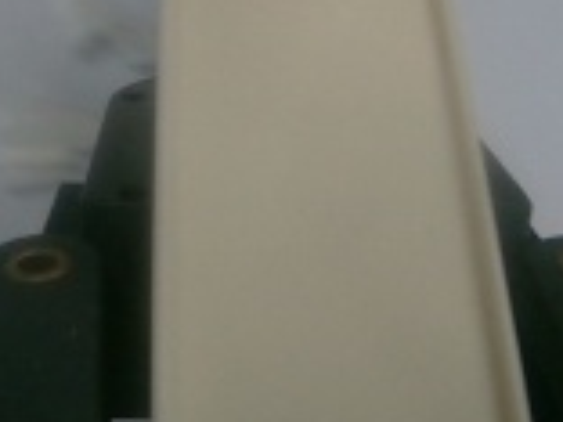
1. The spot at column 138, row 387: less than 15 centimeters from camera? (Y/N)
Y
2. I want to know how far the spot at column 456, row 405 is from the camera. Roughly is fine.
7 centimeters
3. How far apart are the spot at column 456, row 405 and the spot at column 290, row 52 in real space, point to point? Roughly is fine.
4 centimeters
